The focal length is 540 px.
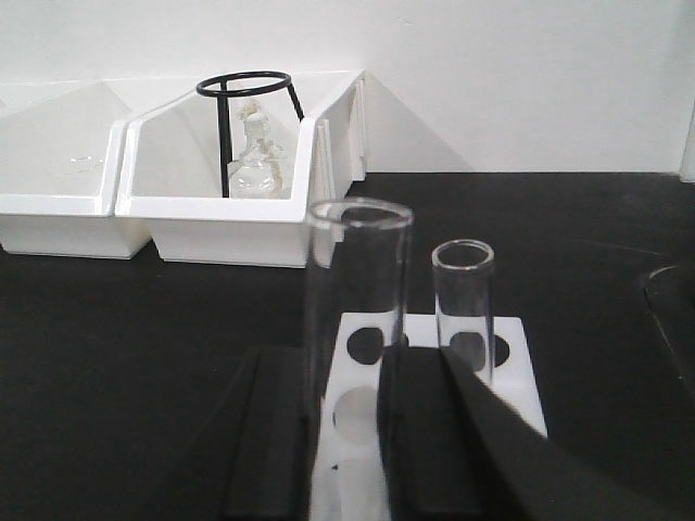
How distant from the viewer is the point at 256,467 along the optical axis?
0.245 ft

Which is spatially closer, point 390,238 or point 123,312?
point 390,238

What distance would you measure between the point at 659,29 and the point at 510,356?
0.406 m

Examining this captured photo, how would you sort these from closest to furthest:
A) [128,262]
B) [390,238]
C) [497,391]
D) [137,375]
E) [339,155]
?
[390,238]
[497,391]
[137,375]
[128,262]
[339,155]

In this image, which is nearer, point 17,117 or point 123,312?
point 123,312

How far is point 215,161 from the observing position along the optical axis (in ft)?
1.807

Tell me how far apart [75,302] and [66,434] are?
0.143 m

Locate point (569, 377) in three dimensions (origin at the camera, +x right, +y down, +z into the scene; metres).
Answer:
(0.125, 0.075, 0.303)

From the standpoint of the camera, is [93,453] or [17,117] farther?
[17,117]

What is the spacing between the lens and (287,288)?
1.324ft

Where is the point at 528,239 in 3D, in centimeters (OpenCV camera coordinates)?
(14.8, -0.3, 43.9)

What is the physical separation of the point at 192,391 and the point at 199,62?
400 millimetres

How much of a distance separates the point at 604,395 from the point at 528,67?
340 mm

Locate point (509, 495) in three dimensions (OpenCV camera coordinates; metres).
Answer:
(0.019, 0.030, 0.064)

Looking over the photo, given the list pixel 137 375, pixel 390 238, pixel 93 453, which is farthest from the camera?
pixel 137 375

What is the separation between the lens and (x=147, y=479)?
10.37 inches

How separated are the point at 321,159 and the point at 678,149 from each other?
0.356 m

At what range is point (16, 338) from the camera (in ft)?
1.231

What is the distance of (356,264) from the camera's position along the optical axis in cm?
10.2

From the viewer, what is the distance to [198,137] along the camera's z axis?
517 mm

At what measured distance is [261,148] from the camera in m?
0.480

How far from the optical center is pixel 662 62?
19.31 inches

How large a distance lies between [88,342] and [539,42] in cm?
45.8
